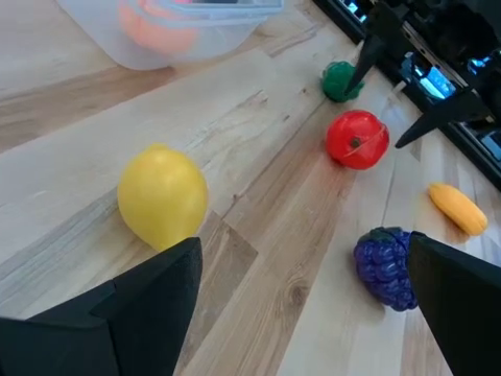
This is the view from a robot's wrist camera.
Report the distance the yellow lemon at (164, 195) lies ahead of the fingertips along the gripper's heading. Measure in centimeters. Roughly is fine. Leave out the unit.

5

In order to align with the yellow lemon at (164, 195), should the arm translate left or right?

left

